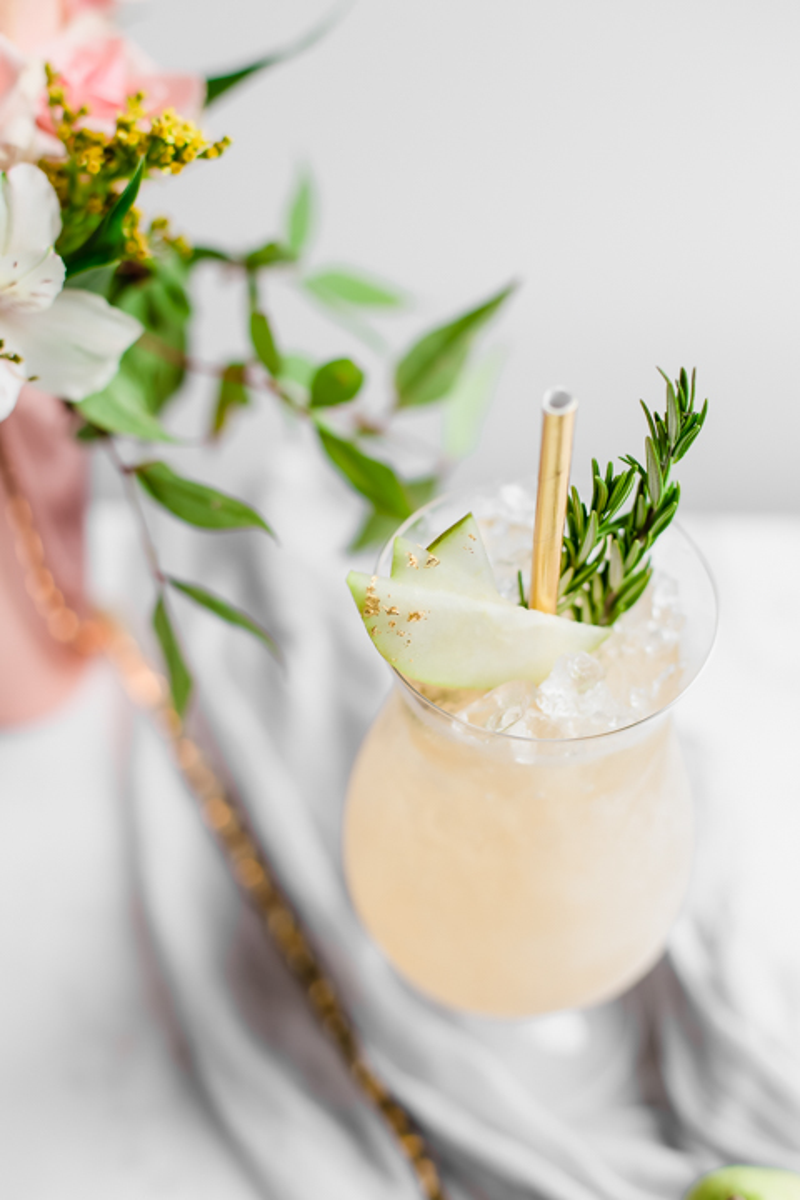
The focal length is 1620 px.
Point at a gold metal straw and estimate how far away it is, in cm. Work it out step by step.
Position in the image: (552, 497)
Opposite edges: (542, 610), (560, 389)
Apparent size = √((560 − 542)² + (610 − 389)²) = 222 px
Real size ≈ 5.0 cm
Depth = focal length × real size ÷ apparent size = 1620 × 5.0 ÷ 222 = 36.5 cm
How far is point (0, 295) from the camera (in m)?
0.37
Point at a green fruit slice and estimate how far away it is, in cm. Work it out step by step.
Position in the image: (464, 635)
Opposite edges: (360, 612), (594, 649)
Apparent size = √((594 − 360)² + (649 − 612)²) = 237 px
Real size ≈ 5.4 cm
Depth = focal length × real size ÷ apparent size = 1620 × 5.4 ÷ 237 = 36.9 cm
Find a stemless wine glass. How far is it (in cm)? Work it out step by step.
Position in the image: (524, 832)
Opposite edges: (454, 1007), (674, 527)
Apparent size = √((674 − 454)² + (1007 − 527)²) = 528 px
Real size ≈ 14.1 cm
Depth = focal length × real size ÷ apparent size = 1620 × 14.1 ÷ 528 = 43.3 cm
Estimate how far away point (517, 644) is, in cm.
37.6
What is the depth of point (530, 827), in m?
0.42
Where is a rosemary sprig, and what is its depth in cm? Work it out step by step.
Position in the image: (632, 532)
Opposite edges: (575, 619), (692, 372)
Apparent size = √((692 − 575)² + (619 − 372)²) = 273 px
Real size ≈ 6.4 cm
Depth = focal length × real size ÷ apparent size = 1620 × 6.4 ÷ 273 = 38.0 cm
